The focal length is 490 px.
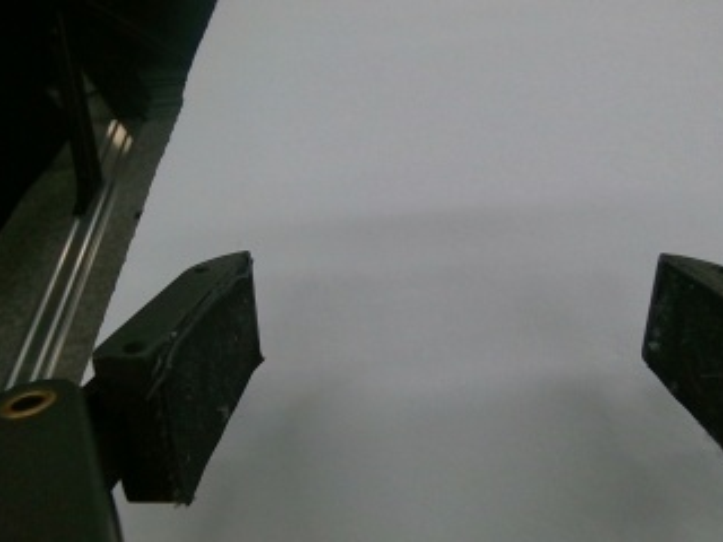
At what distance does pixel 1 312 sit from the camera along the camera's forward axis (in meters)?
1.052

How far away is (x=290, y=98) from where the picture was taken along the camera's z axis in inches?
7.99

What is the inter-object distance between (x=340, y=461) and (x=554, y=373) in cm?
5.9

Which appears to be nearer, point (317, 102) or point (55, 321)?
point (317, 102)

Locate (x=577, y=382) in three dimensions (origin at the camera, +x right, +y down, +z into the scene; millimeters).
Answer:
(55, 29, 121)

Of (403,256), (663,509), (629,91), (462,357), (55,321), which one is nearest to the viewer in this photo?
(663,509)

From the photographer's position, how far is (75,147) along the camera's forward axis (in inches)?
44.12

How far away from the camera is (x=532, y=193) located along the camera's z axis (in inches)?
6.13

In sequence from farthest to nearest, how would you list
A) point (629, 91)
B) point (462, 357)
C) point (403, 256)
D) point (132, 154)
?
point (132, 154), point (629, 91), point (403, 256), point (462, 357)

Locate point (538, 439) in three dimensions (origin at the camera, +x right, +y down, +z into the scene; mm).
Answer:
(43, 41, 115)

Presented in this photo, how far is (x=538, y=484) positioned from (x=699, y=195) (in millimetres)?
103

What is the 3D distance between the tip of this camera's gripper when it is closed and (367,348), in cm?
3.3

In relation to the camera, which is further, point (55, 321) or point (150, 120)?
point (150, 120)

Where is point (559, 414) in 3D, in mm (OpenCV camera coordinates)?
(49, 36, 117)

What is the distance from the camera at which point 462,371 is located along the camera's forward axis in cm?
12.8

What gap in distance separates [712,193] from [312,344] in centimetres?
13.1

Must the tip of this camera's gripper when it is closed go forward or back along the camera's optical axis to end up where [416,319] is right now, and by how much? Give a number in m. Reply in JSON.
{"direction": "forward", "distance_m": 0.027}

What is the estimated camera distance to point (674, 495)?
10.3cm

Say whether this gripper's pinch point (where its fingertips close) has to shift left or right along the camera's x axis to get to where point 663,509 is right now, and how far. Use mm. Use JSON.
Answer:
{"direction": "right", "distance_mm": 47}

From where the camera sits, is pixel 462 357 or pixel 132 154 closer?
pixel 462 357

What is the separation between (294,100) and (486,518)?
0.165m

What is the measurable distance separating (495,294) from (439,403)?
0.117 ft

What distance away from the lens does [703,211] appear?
140 mm

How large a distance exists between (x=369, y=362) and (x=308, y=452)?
2.8cm

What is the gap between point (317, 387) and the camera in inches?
5.25

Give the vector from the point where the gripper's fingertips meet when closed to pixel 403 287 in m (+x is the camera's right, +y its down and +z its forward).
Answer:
(-0.007, -0.003, 0.033)

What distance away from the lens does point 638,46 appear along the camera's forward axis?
0.186m
